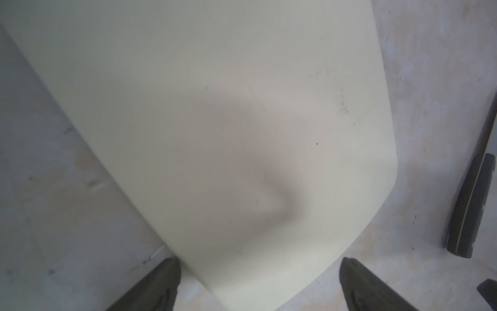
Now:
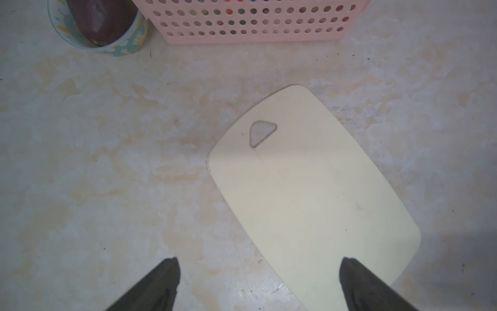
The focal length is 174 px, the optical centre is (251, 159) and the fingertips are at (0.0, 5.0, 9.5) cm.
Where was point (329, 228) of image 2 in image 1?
[296, 134]
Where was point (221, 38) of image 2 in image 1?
out of view
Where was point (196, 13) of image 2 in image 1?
out of view
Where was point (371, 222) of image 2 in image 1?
[353, 140]
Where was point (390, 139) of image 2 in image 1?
[400, 15]
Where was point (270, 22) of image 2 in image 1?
out of view
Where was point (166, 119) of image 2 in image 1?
out of view
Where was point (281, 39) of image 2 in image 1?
out of view
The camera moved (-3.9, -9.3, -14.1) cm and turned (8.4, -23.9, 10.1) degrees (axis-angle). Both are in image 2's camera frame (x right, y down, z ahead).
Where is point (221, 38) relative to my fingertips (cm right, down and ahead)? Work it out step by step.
Match in image 1: out of view, so can't triangulate
Depth by eye ≈ 24.7 cm
Right of the camera ≈ -4.3 cm
Down from the camera ≈ -16.1 cm
From the fingertips = (right, down, depth) − fingertips = (-4.3, -16.1, 24.7) − (0.0, 5.0, 9.5) = (-4.3, -21.1, 15.2) cm
Would closing now pinch that exact spot? no
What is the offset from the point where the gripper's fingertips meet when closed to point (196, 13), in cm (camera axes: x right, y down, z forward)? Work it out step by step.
Match in image 1: out of view, so can't triangulate
Depth by eye ≈ 21.2 cm
Right of the camera ≈ -6.7 cm
Down from the camera ≈ -16.7 cm
From the fingertips = (right, down, depth) − fingertips = (-6.7, -16.7, 21.2) − (0.0, 5.0, 9.5) = (-6.7, -21.7, 11.7) cm
Would closing now pinch that exact spot? no
